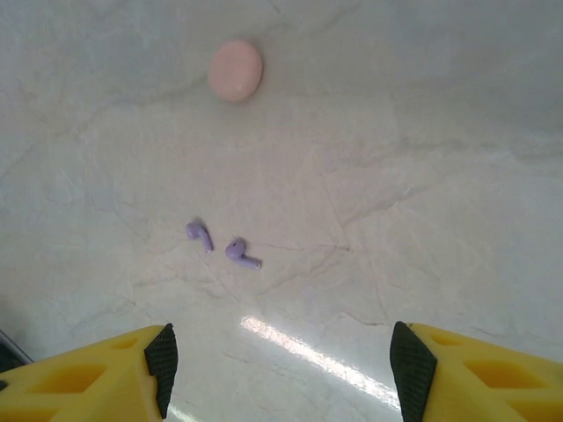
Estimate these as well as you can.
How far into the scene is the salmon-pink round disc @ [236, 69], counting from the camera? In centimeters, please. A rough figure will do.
Approximately 28 cm.
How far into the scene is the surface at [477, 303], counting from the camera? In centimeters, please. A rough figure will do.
Approximately 21 cm.
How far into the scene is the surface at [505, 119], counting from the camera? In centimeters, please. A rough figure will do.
Approximately 20 cm.
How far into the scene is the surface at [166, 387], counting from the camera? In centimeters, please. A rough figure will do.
Approximately 9 cm.
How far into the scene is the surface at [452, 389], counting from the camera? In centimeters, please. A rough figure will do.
Approximately 6 cm.
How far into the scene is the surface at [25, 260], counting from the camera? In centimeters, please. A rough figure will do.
Approximately 46 cm.
